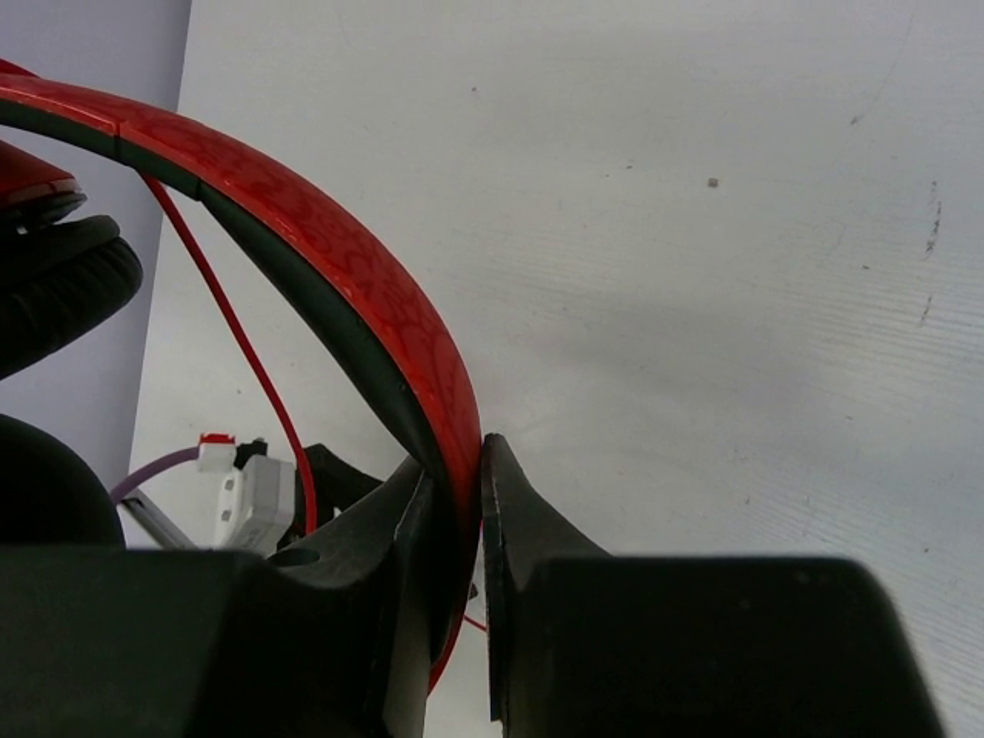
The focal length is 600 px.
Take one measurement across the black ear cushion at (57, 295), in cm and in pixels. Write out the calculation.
Physical size ≈ 2.2 cm
Edges: (25, 235), (79, 336)
Apparent size = √((79 - 25)² + (336 - 235)²) = 115 px
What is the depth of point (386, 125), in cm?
51.5
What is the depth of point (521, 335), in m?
0.428
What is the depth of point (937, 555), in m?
0.279
